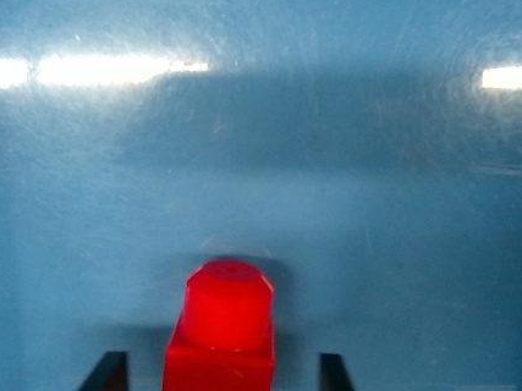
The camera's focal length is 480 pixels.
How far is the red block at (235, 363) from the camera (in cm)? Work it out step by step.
True size ≈ 3.1 cm
Endpoints: (165, 354), (274, 369)
Size in the image = √((274 − 165)² + (369 − 354)²) = 110 px
Distance = focal length × true size / size in the image = 480 × 3.1 / 110 = 13.5 cm
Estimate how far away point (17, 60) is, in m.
0.143
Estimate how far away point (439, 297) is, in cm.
15.9
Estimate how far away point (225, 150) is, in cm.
14.9
